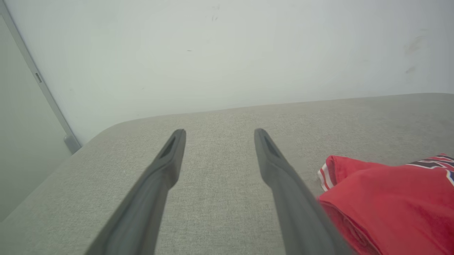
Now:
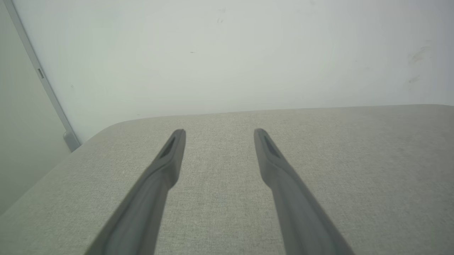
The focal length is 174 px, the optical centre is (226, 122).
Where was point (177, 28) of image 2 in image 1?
[172, 27]
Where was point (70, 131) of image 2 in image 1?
[70, 134]
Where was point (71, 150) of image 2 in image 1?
[71, 152]
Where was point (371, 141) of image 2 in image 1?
[370, 131]
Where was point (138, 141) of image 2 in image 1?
[138, 140]
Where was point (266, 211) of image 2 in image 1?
[266, 204]
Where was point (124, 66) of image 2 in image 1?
[121, 67]
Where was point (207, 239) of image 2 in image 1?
[208, 233]
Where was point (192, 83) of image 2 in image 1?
[190, 81]
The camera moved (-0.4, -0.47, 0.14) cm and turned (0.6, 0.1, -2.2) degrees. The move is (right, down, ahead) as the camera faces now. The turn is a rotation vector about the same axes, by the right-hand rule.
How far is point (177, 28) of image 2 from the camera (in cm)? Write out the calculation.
In image 1: (172, 27)
Lens distortion: small
Corrected for the turn = (172, 27) rotated by (-0.6, -0.1, 2.2) degrees = (176, 27)
Parallax in x = 176 - 177 = -1 px, too small to triangulate
Estimated depth: about 58.9 cm
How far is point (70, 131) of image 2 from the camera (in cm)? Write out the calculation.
In image 1: (70, 134)
Lens distortion: too large to triangulate
Estimated depth: about 78.4 cm
